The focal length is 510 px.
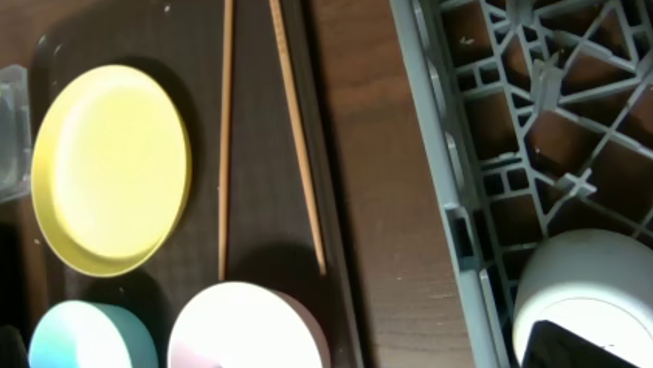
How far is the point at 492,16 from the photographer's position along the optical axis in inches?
12.76

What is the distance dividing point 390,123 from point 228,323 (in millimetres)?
189

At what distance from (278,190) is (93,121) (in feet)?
0.67

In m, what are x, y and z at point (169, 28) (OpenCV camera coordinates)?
(-0.137, -0.136, 0.427)

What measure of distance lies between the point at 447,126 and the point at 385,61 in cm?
12.3

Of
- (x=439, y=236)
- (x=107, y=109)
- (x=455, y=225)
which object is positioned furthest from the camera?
(x=107, y=109)

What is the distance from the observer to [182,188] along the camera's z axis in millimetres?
393

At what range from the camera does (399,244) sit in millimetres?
350

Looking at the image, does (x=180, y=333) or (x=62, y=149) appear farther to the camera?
(x=62, y=149)

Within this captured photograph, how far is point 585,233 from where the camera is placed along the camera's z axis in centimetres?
26.2

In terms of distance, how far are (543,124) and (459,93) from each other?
0.05 m

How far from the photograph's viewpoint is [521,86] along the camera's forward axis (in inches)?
12.57

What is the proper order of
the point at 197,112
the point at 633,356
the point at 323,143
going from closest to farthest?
the point at 633,356 < the point at 323,143 < the point at 197,112

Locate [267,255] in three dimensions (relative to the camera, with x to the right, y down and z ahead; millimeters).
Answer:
(-46, 54, 382)

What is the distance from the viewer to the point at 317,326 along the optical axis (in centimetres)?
34.3

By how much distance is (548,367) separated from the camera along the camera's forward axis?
9.3cm

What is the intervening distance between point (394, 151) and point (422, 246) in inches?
2.63

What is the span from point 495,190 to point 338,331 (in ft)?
0.46

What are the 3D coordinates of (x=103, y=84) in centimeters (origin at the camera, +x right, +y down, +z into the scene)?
(-20.4, -9.1, 43.8)

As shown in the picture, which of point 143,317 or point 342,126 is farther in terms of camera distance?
point 143,317

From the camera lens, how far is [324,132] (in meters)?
0.37

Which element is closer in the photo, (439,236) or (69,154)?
(439,236)

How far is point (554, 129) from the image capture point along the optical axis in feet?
1.03
